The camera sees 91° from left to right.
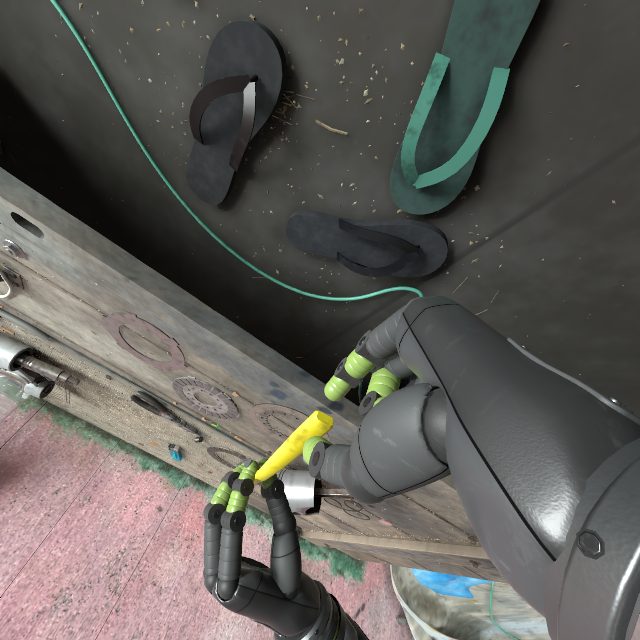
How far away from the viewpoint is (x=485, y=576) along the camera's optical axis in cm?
66.8

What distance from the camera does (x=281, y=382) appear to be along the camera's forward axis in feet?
1.121

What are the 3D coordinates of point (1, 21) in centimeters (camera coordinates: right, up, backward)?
(-40.5, 38.0, -39.6)

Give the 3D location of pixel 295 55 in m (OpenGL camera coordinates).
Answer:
(-0.026, 0.282, -0.332)

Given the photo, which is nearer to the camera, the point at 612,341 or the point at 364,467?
the point at 364,467

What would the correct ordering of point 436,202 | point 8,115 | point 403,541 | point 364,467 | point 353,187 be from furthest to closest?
1. point 403,541
2. point 8,115
3. point 353,187
4. point 436,202
5. point 364,467

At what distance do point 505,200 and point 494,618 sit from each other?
145.3cm

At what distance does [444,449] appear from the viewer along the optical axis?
0.288ft

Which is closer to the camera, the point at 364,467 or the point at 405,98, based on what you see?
the point at 364,467

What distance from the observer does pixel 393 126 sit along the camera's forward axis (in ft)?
1.152

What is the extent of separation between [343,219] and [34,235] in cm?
34.1

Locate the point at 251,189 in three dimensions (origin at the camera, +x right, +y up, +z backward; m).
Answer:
(-0.101, 0.192, -0.458)

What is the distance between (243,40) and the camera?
32.2cm

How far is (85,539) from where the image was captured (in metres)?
0.668

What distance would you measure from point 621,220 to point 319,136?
0.359 metres

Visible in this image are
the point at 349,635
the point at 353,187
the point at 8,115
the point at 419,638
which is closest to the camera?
the point at 349,635

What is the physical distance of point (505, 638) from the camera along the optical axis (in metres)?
1.170

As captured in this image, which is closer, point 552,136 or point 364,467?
point 364,467

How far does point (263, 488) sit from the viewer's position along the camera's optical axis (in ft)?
0.983

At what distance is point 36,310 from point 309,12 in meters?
0.465

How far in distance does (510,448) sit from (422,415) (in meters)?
0.027

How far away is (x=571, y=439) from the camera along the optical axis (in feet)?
0.202

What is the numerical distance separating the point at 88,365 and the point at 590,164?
686mm
